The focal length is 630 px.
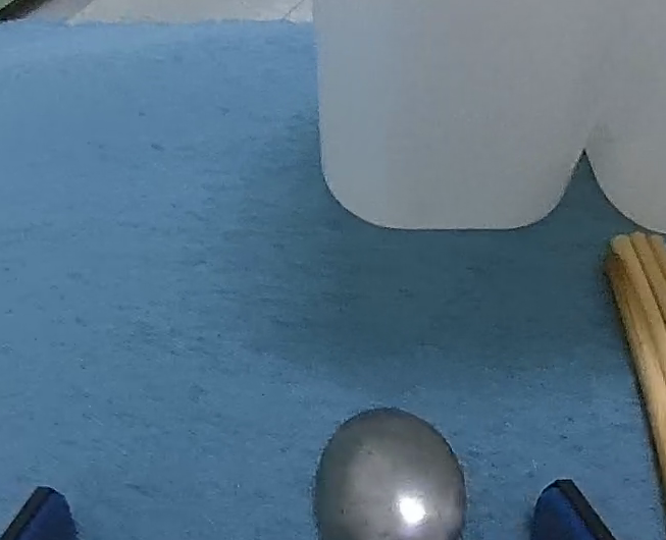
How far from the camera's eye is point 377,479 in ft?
0.338

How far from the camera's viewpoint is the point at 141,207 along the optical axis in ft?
0.523

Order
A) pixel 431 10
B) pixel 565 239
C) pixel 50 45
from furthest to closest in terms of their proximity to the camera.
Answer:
pixel 50 45, pixel 565 239, pixel 431 10

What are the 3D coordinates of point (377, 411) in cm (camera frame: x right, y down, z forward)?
(0.9, 2.7, 11.7)

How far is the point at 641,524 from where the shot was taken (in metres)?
0.107

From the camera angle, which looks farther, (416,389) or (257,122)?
(257,122)

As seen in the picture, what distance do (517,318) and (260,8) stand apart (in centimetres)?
124.8

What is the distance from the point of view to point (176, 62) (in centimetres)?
20.2

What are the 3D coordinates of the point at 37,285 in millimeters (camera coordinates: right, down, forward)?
(-73, 3, 143)

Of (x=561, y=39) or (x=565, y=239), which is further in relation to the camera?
(x=565, y=239)

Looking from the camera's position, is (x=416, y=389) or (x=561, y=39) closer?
(x=561, y=39)

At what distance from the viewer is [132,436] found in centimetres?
12.0

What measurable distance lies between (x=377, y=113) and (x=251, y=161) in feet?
0.185

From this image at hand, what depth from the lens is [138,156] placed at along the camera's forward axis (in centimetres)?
17.2

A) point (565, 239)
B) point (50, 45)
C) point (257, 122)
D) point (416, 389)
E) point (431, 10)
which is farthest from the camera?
point (50, 45)

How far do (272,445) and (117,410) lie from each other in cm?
3.4

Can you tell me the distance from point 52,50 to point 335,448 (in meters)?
0.191

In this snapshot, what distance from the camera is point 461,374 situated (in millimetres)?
129

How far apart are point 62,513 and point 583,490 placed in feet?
0.332

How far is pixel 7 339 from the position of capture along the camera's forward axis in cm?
13.4

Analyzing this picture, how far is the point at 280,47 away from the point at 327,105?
88 mm

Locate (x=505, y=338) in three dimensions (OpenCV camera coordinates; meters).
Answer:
(0.038, 0.015, 0.134)

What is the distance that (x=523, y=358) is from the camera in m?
0.131
